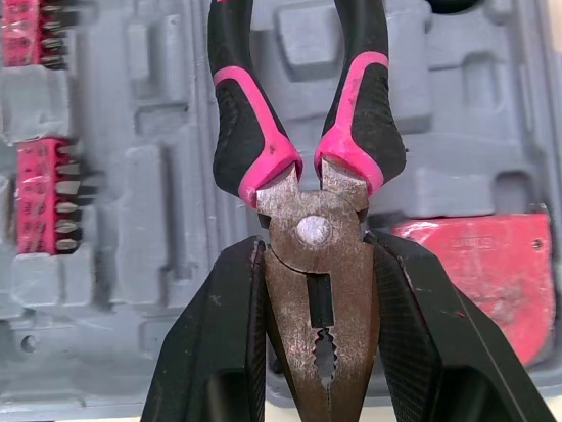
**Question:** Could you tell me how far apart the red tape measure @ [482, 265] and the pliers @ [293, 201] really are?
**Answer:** ~88 millimeters

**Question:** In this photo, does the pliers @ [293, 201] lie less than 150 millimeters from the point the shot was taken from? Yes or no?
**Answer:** Yes

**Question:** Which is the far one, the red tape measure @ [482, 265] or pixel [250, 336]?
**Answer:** That's the red tape measure @ [482, 265].

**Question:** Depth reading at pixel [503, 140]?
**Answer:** 156 millimeters, roughly.

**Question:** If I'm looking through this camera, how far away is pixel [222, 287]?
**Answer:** Somewhere near 73 millimeters.

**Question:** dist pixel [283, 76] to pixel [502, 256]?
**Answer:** Roughly 110 millimeters.

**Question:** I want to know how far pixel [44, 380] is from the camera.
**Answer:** 160 millimeters or so.

